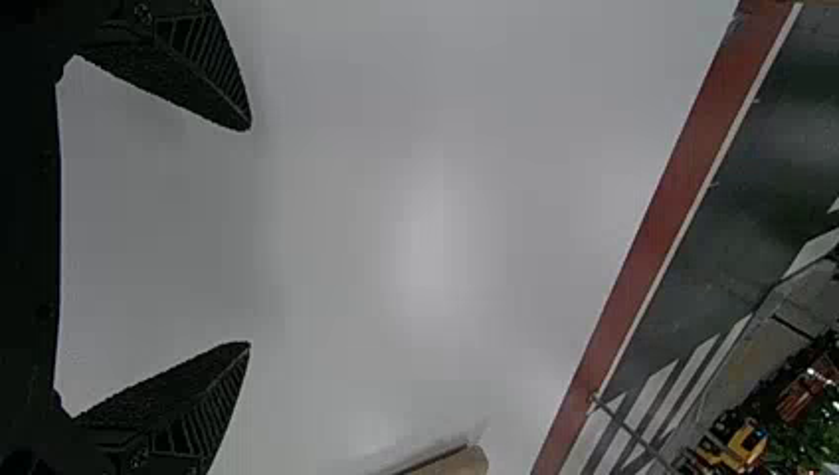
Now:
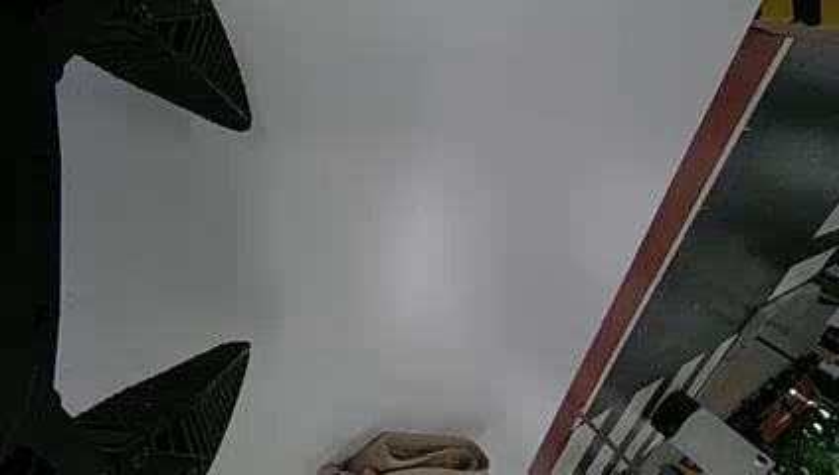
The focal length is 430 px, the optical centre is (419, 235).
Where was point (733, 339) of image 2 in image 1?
[747, 319]
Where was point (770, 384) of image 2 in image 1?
[788, 364]
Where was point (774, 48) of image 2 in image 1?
[783, 15]
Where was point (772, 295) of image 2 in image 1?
[787, 273]
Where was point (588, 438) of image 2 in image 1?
[604, 423]
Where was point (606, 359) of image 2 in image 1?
[619, 342]
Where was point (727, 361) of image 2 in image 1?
[742, 341]
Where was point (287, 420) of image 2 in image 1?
[270, 387]
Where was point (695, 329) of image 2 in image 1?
[709, 310]
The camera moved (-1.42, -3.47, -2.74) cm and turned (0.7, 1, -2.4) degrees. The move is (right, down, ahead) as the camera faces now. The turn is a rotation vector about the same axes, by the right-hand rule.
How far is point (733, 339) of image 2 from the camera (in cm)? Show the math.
Same point in image 1: (747, 319)
Lens distortion: small
Corrected for the turn = (747, 319) rotated by (-0.7, -1, 2.4) degrees = (732, 337)
Disparity in y = 337 - 339 = -2 px, too small to triangulate
Depth ≈ 517.9 cm
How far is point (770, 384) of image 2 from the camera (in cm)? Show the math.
Same point in image 1: (788, 364)
Lens distortion: small
Corrected for the turn = (788, 364) rotated by (-0.7, -1, 2.4) degrees = (771, 383)
Disparity in x = 771 - 770 = 1 px, too small to triangulate
Depth ≈ 785.9 cm
